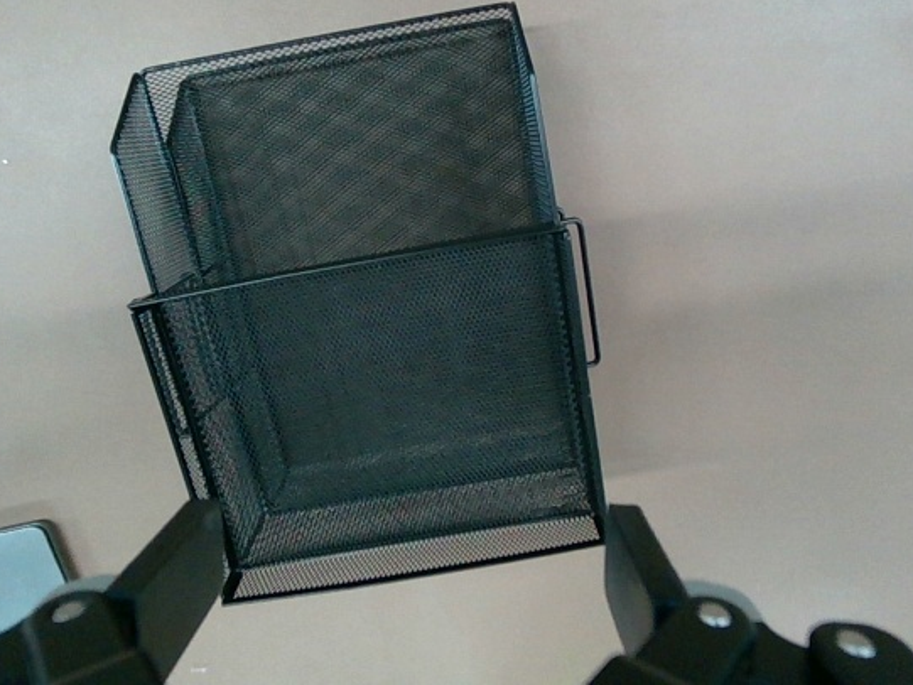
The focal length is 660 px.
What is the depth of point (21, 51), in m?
0.474
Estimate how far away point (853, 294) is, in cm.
52.2
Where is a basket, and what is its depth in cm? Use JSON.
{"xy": [360, 323], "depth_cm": 52.0}
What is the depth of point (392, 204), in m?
0.501
